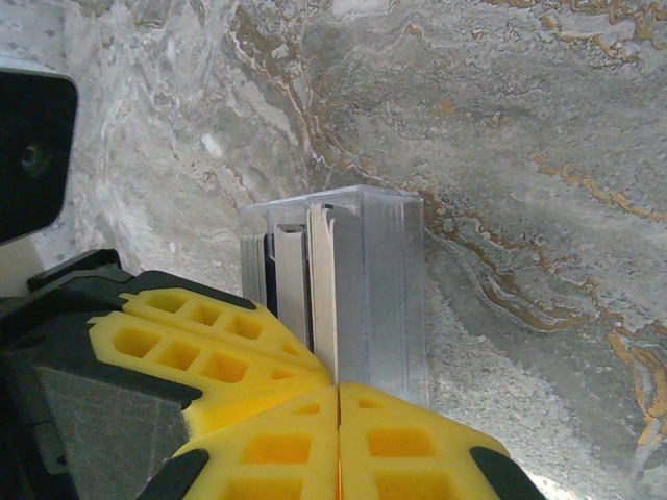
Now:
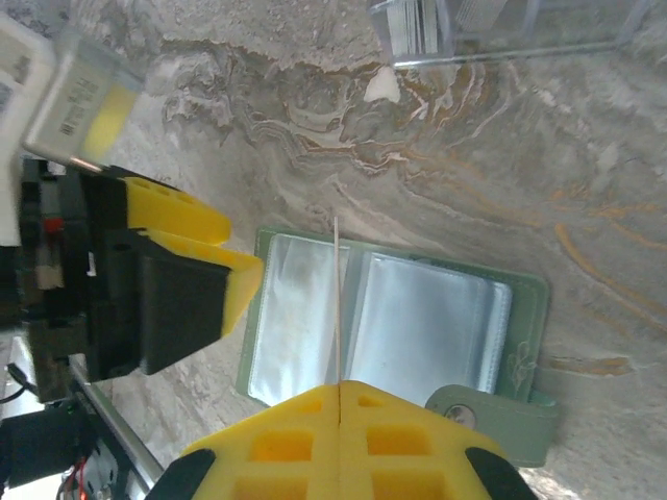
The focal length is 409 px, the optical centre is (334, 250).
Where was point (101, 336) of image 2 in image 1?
moved
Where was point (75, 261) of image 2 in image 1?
moved
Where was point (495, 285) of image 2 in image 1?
out of view
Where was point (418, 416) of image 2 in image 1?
on the gripper
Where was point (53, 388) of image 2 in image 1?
moved
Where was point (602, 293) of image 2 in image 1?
out of view
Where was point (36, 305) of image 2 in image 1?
moved
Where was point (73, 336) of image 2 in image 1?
moved
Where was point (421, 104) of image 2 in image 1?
hidden
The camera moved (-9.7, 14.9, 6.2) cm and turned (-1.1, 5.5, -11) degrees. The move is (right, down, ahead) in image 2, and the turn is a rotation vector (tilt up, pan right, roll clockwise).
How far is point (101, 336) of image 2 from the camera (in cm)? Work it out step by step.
Match in image 1: it moved, so can't triangulate
Depth by eye ≈ 15.9 cm
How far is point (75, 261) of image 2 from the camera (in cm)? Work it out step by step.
Match in image 1: it moved, so can't triangulate
Depth by eye ≈ 15.5 cm
